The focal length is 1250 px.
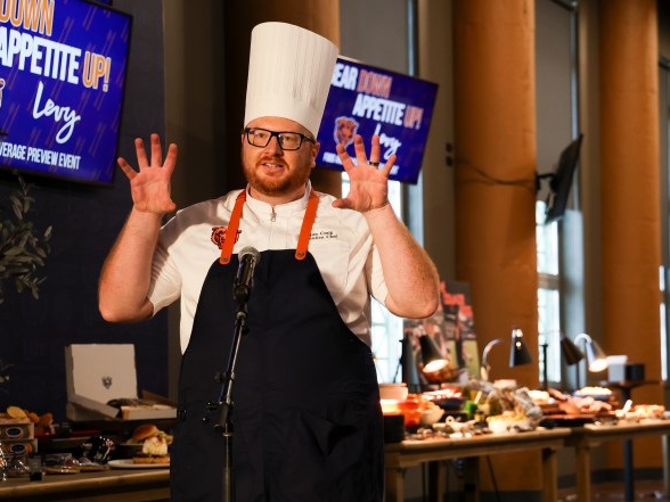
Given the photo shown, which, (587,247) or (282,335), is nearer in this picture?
(282,335)

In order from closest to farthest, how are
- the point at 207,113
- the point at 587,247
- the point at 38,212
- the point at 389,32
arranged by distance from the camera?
the point at 38,212 < the point at 207,113 < the point at 389,32 < the point at 587,247

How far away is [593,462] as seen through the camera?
424 inches

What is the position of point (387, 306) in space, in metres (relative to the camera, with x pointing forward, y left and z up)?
(2.48, -0.11, -0.11)

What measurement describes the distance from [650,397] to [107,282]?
9092mm

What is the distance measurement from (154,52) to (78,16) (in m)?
0.54

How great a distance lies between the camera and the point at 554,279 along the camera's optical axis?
10.4 m

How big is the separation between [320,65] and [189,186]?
11.8 ft

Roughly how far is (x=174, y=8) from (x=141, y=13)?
54.2 inches

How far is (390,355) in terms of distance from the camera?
8163 millimetres

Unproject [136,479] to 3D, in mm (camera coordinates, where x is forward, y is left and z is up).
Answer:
(3362, 534, -615)

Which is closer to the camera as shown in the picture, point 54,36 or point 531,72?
point 54,36

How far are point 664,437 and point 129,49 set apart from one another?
18.8 ft

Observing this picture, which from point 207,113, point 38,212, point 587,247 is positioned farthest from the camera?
point 587,247

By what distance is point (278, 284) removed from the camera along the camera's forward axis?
243cm

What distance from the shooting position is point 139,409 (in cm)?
402

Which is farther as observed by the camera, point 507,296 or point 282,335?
point 507,296

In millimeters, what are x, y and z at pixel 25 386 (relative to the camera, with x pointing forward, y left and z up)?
(4381, 1083, -475)

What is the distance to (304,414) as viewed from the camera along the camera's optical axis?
236 cm

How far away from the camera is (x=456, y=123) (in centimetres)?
883

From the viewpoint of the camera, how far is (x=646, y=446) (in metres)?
11.2

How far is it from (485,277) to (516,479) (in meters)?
1.40

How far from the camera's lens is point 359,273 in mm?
2494
